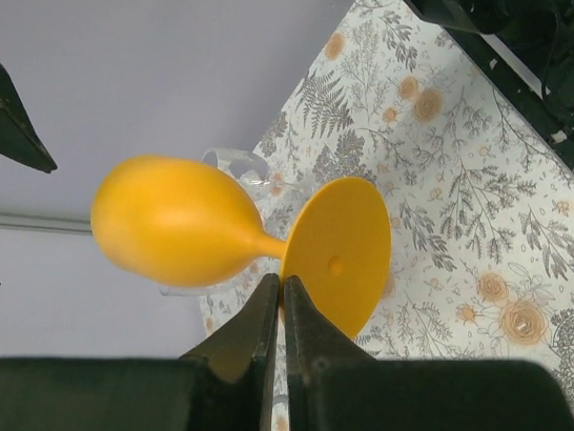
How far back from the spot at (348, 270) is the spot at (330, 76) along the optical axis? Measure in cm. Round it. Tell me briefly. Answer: Just about 46 centimeters.
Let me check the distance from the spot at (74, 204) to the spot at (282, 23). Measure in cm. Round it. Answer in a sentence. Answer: I'd say 54 centimeters.
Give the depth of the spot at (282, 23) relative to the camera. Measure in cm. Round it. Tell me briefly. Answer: 67 centimeters.
